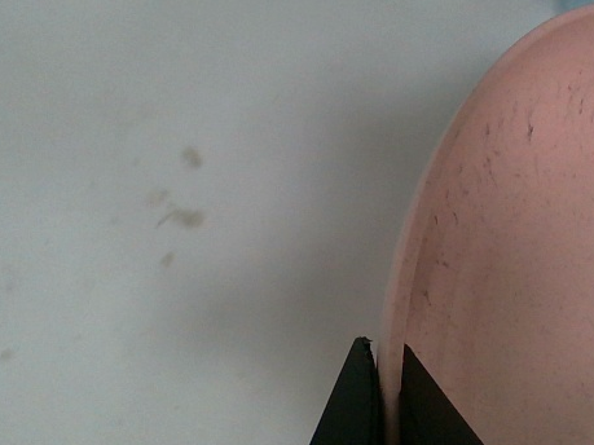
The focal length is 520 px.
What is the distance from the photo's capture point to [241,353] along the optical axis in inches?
9.31

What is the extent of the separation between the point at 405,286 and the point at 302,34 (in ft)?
0.824

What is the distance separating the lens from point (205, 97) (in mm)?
288

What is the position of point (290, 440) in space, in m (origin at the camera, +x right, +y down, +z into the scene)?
(-0.003, 0.096, 0.224)

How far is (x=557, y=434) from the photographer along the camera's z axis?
0.129m

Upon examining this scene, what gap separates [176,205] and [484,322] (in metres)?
0.174

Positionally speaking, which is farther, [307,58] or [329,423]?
[307,58]

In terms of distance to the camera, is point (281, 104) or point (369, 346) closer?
point (369, 346)

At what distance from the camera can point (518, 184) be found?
0.143 metres

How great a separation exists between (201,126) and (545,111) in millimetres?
183

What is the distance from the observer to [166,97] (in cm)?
28.5

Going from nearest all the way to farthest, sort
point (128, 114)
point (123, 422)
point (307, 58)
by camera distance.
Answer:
point (123, 422) → point (128, 114) → point (307, 58)

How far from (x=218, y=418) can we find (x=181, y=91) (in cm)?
17.2

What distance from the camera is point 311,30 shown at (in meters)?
0.312

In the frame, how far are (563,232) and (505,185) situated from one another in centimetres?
2.4

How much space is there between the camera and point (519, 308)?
0.134 m

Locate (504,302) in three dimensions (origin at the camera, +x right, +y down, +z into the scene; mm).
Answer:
(55, 21, 133)

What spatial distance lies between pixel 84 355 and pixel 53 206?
0.247 feet

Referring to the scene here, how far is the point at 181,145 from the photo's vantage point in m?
0.275

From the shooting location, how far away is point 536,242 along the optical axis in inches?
5.56

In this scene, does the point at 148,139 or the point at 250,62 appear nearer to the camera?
the point at 148,139

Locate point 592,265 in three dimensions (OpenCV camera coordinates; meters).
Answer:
(0.086, 0.013, 0.146)

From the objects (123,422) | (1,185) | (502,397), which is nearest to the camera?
(502,397)
